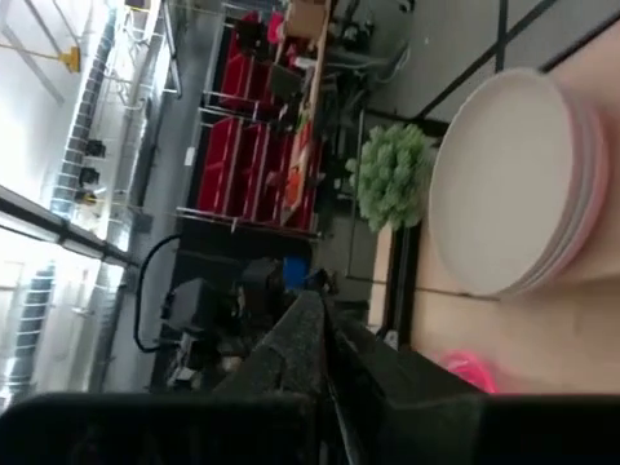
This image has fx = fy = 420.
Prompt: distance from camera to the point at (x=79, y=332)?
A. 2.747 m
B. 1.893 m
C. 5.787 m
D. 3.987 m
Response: D

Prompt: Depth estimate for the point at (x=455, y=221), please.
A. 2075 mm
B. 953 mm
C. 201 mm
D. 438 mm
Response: D

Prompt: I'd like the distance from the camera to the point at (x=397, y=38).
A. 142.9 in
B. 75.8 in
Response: A

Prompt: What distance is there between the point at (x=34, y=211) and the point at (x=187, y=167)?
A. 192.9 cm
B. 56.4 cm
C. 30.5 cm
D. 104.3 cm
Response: A

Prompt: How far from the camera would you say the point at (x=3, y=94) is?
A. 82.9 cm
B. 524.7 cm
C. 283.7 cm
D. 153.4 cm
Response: C

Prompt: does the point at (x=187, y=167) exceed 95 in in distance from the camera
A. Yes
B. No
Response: A

